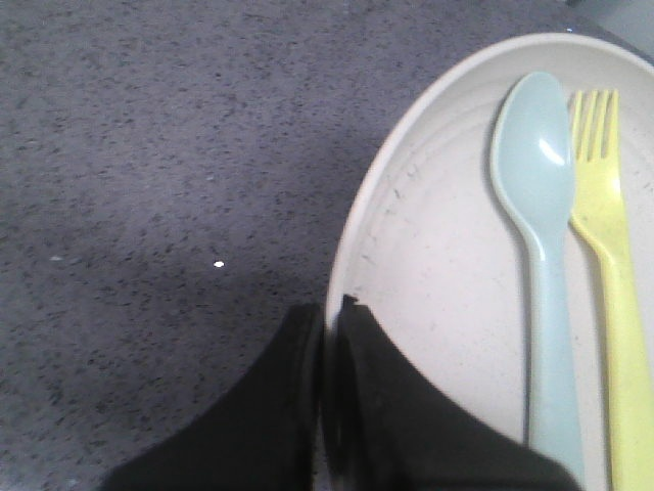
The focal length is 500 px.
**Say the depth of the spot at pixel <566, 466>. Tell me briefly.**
The spot at pixel <566, 466> sits 6.4 inches from the camera.

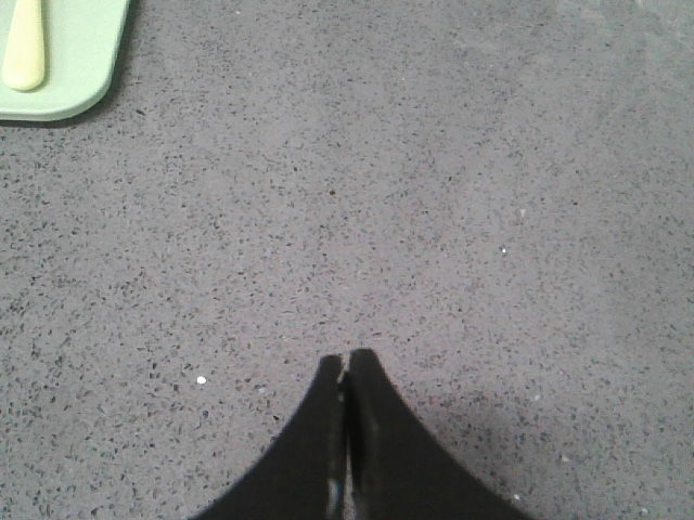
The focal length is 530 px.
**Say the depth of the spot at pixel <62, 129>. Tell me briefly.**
The spot at pixel <62, 129> sits 12.1 inches from the camera.

